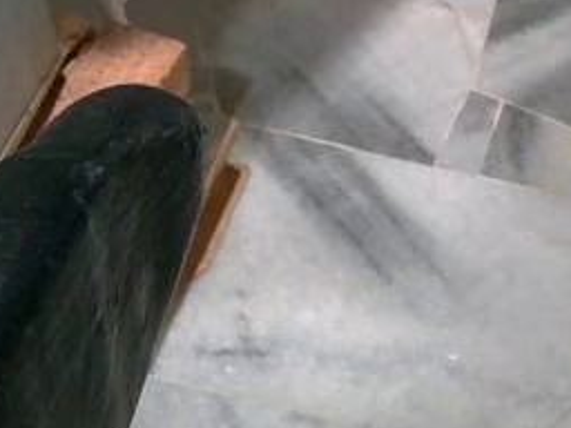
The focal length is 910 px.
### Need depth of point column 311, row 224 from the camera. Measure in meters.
I'd say 0.971 meters.

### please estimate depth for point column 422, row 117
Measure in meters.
Maybe 1.057 meters.

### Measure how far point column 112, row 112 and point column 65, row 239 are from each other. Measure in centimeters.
That's roughly 2.1 centimeters.

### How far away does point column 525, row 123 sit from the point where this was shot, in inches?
Roughly 41.6 inches.

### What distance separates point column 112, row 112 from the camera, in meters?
Roughly 0.091 meters from the viewpoint.

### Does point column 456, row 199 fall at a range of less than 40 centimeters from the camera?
no

